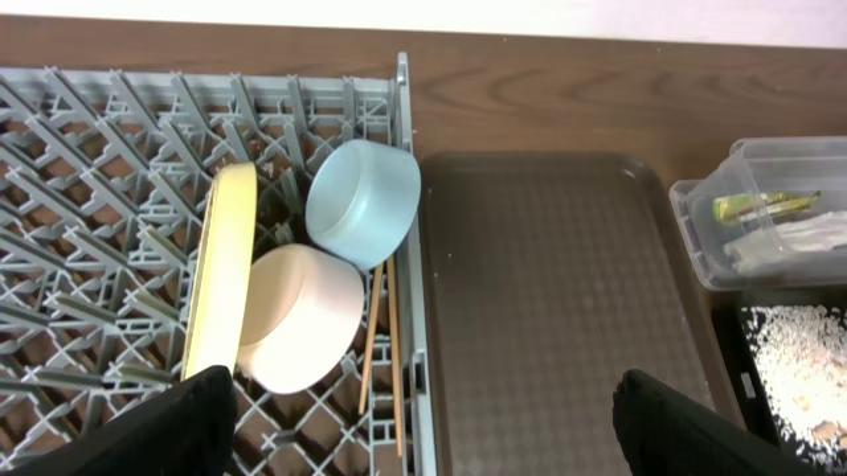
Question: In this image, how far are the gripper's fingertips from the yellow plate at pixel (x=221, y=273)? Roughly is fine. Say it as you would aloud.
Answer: eighteen centimetres

